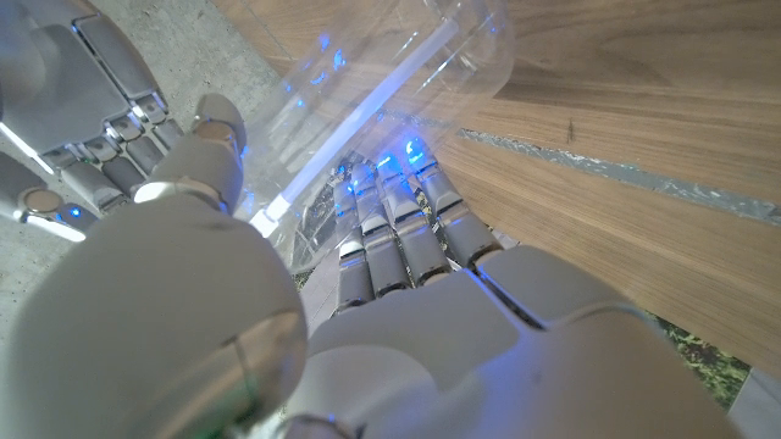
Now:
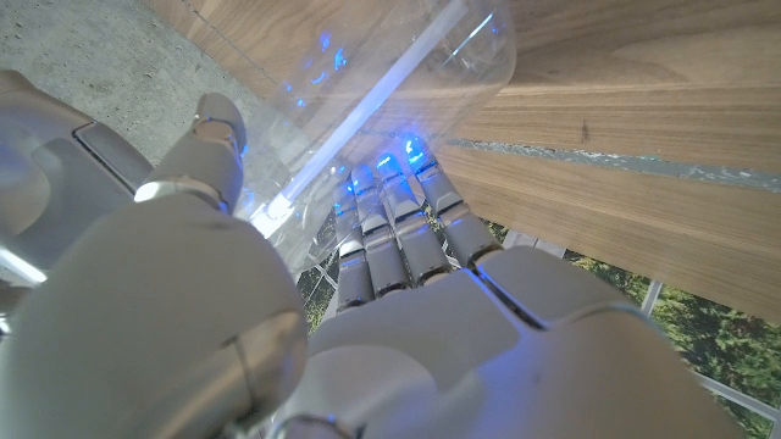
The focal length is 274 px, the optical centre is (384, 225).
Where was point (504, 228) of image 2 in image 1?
[489, 228]
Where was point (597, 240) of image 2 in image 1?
[575, 250]
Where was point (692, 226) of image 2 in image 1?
[662, 244]
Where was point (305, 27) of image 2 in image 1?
out of view
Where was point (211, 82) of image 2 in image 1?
[213, 32]
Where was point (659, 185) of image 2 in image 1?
[635, 197]
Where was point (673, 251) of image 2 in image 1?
[642, 269]
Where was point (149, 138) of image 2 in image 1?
hidden
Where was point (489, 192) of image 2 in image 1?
[477, 187]
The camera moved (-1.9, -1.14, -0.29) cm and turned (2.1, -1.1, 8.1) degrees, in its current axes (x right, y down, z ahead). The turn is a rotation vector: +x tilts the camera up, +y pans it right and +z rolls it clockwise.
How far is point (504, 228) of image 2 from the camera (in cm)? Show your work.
Match in image 1: (489, 228)
Lens distortion: small
Corrected for the turn = (489, 228) rotated by (-2.1, 1.1, -8.1) degrees = (495, 223)
Disparity in x = 495 − 504 = -9 px, too small to triangulate
Estimated depth ≈ 53.2 cm
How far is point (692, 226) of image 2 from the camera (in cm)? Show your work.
Match in image 1: (662, 244)
Lens distortion: small
Corrected for the turn = (662, 244) rotated by (-2.1, 1.1, -8.1) degrees = (674, 214)
Disparity in x = 674 − 692 = -18 px
Pixels from centre = 674 − 384 = 290 px
Depth = (focal length × move right − pixels from centre × move ahead) / disparity = (274 × (-1.9) − 290 × (-0.29)) / (-18) = (-520.6 − (-84.1)) / (-18) = -436.5 / (-18) = 24.2 cm
